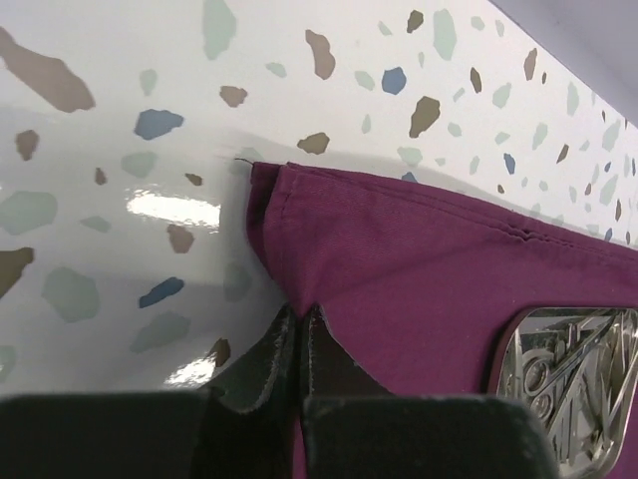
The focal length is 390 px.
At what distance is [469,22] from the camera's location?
0.204 m

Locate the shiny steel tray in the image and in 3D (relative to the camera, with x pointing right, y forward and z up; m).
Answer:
(510, 349), at (0.118, 0.246, -0.068)

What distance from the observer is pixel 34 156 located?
0.370ft

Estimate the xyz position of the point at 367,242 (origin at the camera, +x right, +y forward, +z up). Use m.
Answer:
(0.019, 0.174, 0.000)

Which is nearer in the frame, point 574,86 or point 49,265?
point 49,265

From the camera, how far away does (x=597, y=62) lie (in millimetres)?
274

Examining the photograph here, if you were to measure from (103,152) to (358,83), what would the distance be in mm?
107

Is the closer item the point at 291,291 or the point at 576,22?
the point at 291,291

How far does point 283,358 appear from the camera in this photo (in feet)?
0.297

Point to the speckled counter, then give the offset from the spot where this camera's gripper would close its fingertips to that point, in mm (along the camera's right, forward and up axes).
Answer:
(131, 150), offset (-55, -22, 55)

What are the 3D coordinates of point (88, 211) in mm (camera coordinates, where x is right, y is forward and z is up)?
(-75, 122, 10)

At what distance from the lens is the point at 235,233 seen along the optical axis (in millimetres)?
149

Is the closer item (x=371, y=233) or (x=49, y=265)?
(x=49, y=265)

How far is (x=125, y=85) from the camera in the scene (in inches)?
4.84

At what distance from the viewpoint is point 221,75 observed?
13.9 cm

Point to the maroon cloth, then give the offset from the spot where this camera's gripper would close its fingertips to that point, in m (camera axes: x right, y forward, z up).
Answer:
(419, 270), offset (0.057, 0.053, 0.010)

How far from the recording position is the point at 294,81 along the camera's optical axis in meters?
0.155

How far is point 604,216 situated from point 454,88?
0.693 feet

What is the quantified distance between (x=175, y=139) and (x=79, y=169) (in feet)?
0.103

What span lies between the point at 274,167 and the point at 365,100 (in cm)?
5.7
